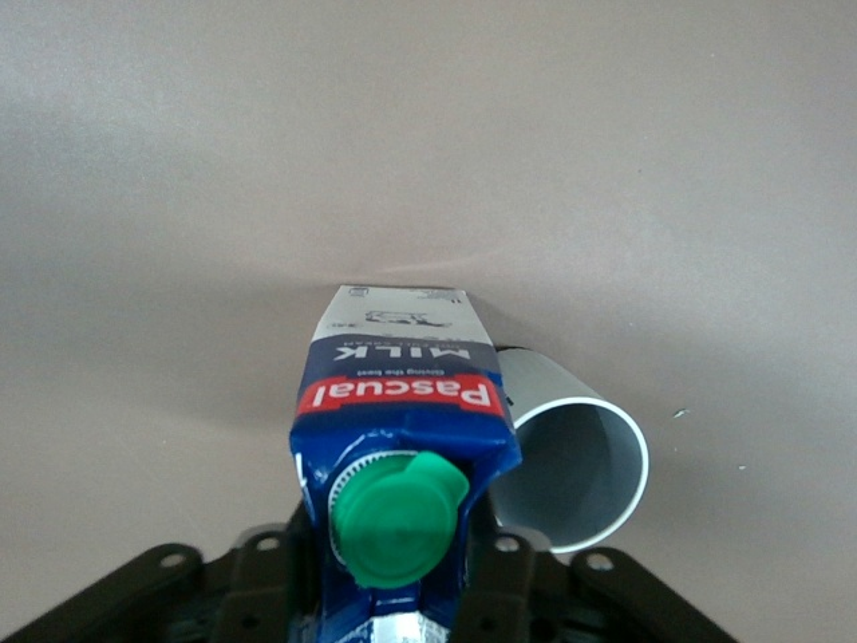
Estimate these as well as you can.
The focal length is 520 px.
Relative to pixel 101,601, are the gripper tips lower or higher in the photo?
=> The gripper tips are higher in the photo.
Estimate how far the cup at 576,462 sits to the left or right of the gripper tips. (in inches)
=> 3.3 inches to the right, roughly.
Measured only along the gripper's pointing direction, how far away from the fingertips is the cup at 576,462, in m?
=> Still 0.102 meters.
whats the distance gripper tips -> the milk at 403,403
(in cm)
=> About 5.3 centimeters from the milk at 403,403.
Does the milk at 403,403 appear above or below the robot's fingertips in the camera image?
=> The milk at 403,403 appears above the robot's fingertips in the camera image.
